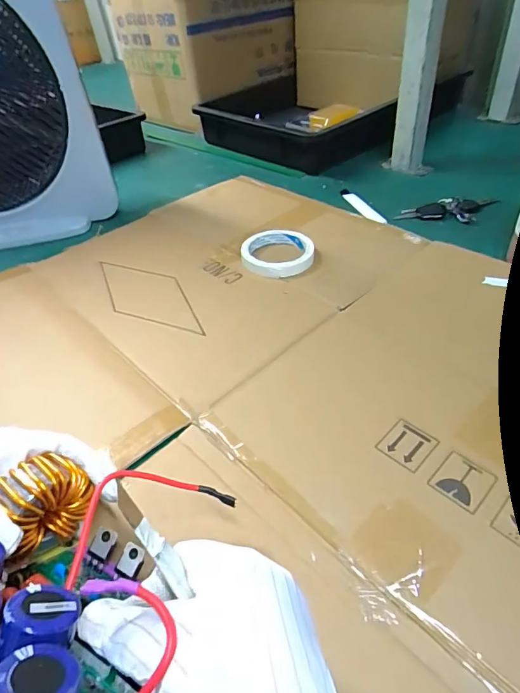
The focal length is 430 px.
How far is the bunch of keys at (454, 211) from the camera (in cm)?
64.6
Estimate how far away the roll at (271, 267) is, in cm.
57.5
